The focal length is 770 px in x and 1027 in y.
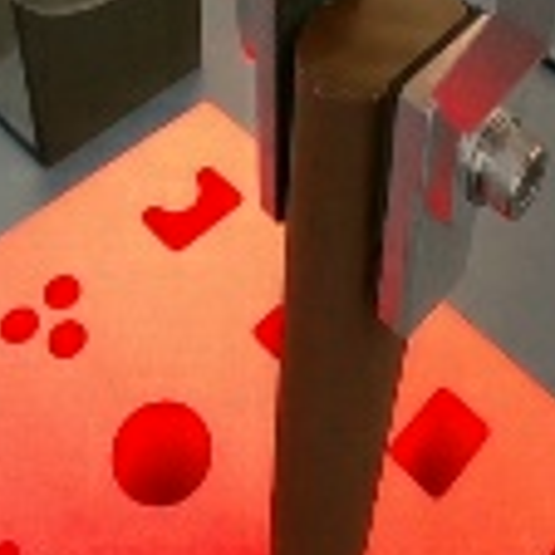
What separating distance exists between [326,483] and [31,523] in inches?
4.92

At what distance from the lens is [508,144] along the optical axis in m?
0.111

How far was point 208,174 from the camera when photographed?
1.202 feet

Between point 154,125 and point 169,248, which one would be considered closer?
point 169,248

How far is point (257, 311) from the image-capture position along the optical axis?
12.39 inches

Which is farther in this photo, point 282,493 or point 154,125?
point 154,125

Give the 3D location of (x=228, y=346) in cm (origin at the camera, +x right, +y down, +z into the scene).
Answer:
(-1.9, 2.1, 30.4)

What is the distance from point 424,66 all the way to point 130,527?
6.77 inches

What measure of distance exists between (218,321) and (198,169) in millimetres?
74

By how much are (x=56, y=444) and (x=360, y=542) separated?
0.414ft

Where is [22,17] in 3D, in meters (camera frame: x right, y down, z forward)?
(-0.125, -0.095, 0.395)

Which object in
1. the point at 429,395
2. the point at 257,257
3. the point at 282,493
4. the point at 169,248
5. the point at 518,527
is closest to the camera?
the point at 282,493

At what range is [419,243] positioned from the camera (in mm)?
132

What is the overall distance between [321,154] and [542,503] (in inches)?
7.04

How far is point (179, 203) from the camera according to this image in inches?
13.77

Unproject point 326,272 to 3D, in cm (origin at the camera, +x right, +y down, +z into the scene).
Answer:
(1.0, 0.0, 14.9)

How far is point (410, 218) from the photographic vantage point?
0.128 meters

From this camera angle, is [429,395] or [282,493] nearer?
[282,493]

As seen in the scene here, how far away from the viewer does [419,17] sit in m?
0.136

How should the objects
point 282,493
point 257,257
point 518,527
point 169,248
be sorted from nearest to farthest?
point 282,493 → point 518,527 → point 257,257 → point 169,248

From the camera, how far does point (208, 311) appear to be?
0.314 meters

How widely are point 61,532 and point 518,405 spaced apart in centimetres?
17.2

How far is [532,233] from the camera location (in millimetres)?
426
